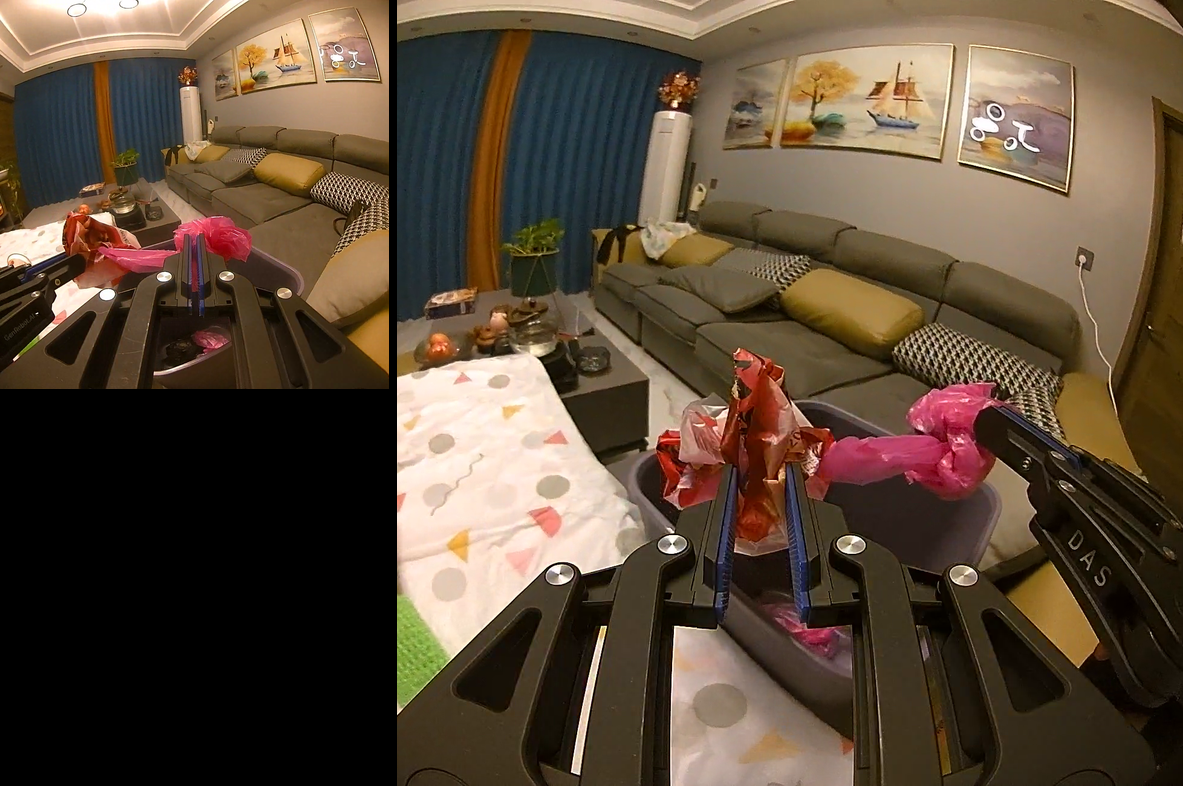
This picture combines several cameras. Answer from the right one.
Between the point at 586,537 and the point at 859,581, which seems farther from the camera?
the point at 586,537

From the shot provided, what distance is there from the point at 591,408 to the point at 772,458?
900 mm

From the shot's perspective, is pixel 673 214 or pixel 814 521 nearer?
pixel 814 521

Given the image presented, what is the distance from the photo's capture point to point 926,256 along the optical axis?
159.4 centimetres

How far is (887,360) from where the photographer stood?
4.928ft

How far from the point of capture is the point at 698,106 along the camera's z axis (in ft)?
8.615

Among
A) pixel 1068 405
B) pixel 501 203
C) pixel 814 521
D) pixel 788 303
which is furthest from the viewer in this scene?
pixel 501 203

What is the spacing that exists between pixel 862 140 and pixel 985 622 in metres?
2.352

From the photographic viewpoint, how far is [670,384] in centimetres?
174.6

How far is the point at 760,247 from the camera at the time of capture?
2.265 metres

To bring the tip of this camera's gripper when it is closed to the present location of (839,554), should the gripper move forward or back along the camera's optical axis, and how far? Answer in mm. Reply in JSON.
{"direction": "back", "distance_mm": 57}

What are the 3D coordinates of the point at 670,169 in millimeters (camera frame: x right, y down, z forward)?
(-998, -1920, 2622)

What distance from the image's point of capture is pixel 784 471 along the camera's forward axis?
0.386ft

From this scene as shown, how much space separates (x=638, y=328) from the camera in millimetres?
1951

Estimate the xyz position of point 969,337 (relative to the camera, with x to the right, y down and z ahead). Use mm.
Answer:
(729, -219, 1359)

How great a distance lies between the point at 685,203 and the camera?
2987 mm

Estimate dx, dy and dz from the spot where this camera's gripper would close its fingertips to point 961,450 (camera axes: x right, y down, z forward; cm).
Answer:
(9.3, -0.4, 3.3)

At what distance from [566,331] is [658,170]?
2.278 meters

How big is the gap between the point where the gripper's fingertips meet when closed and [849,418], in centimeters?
25.3

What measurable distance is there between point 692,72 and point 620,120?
36.09 inches

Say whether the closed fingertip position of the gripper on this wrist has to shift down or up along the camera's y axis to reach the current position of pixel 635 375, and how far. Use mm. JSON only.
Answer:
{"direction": "up", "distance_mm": 77}

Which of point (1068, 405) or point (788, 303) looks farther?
point (788, 303)

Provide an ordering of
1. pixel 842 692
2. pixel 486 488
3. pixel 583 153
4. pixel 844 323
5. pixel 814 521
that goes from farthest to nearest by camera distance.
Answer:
1. pixel 583 153
2. pixel 844 323
3. pixel 486 488
4. pixel 842 692
5. pixel 814 521

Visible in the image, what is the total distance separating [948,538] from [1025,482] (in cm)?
24.9

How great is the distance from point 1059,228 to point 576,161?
11.241ft

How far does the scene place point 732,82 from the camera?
230.0 cm

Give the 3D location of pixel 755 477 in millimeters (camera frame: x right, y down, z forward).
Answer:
(-11, 28, 119)
